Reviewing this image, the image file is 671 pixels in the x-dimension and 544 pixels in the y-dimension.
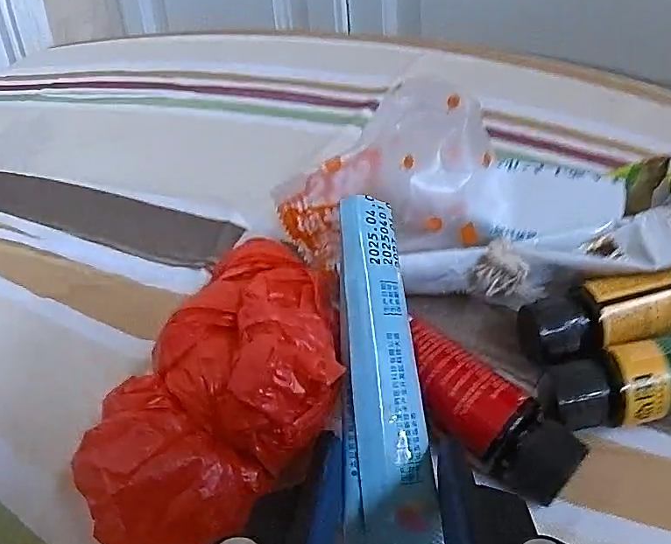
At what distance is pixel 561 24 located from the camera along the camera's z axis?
564 millimetres

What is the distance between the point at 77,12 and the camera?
2.345 feet

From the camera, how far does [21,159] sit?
0.304 meters

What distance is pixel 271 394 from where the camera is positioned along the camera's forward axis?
10.9 centimetres

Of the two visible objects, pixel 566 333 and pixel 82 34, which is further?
pixel 82 34

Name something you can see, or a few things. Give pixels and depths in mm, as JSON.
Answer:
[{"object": "torn foil wrapper", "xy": [618, 225], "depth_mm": 159}, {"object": "red bottle", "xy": [478, 391], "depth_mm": 128}, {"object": "crumpled orange plastic bag", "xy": [215, 400], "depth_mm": 113}, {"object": "green bottle", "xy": [662, 378], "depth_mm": 124}, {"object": "light blue flat box", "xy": [382, 365], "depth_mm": 121}, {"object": "yellow bottle", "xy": [636, 299], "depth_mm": 144}]

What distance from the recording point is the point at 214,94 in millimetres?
330

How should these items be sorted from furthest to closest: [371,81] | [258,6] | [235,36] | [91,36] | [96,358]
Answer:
1. [91,36]
2. [258,6]
3. [235,36]
4. [371,81]
5. [96,358]

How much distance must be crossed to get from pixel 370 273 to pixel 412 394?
0.033m

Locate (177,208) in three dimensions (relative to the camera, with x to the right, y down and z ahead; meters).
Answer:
(-0.072, -0.029, 0.237)

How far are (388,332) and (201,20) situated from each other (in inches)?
29.60

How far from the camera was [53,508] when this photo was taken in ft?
0.440

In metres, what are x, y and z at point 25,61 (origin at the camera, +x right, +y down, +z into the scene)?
(-0.348, -0.238, 0.498)

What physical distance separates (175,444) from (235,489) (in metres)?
0.016

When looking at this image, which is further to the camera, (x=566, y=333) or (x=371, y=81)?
(x=371, y=81)

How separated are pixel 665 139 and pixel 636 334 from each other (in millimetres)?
174

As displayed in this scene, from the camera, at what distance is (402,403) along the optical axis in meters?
0.116

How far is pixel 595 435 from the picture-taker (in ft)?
0.445
